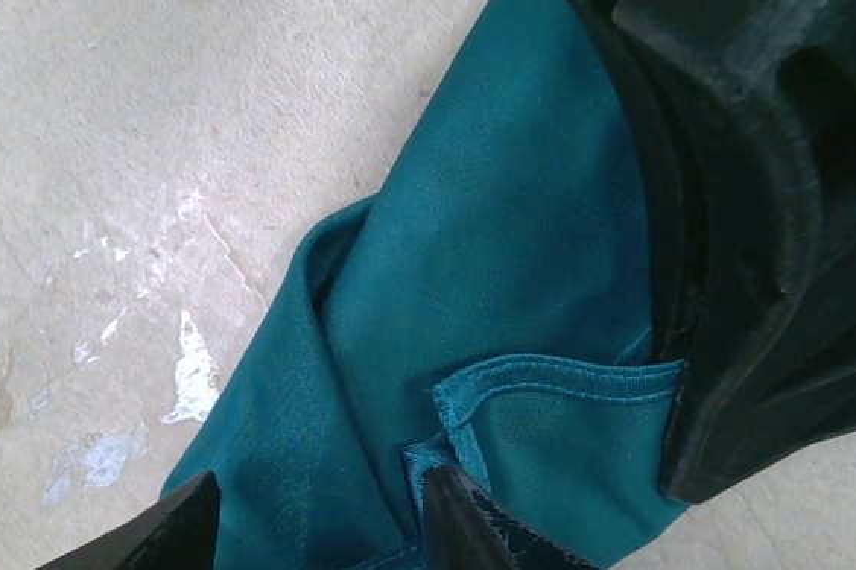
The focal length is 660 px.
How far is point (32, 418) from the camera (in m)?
0.185
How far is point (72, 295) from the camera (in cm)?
17.6
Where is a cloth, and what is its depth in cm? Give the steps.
Position in the image: (447, 350)
Opposite edges: (309, 235), (671, 520)
Apparent span = √((671 − 309)² + (520 − 235)²) = 461 px
Real span ≈ 10.9 cm
Distance = focal length × real span ÷ apparent span = 660 × 10.9 ÷ 461 = 15.6 cm
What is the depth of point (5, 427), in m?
0.187
